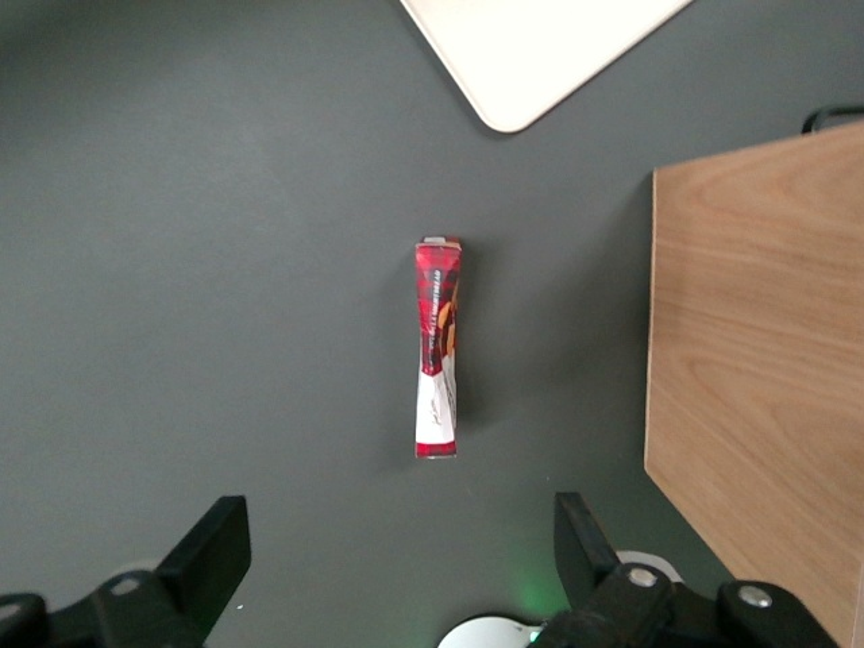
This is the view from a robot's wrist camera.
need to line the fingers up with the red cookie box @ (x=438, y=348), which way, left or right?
right
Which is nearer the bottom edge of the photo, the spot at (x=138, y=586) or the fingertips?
the spot at (x=138, y=586)
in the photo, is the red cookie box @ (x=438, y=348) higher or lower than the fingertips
higher
